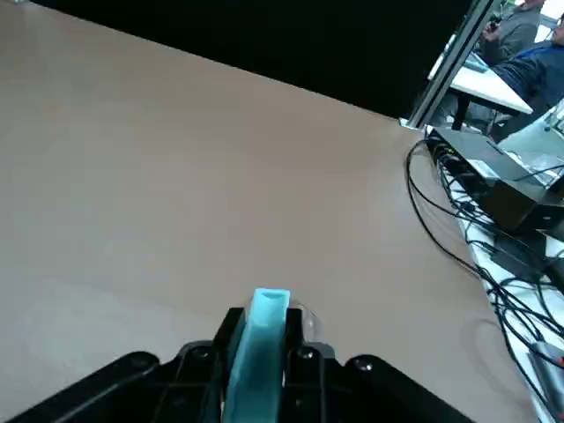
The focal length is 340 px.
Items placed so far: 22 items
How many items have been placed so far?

So far, 22 items have been placed.

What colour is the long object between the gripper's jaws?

Light teal blue

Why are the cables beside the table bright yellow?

The cables beside the table are not yellow; they are black.

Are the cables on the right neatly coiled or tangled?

The cables on the right are tangled together.

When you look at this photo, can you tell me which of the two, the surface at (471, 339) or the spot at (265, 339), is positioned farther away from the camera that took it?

surface at (471, 339)

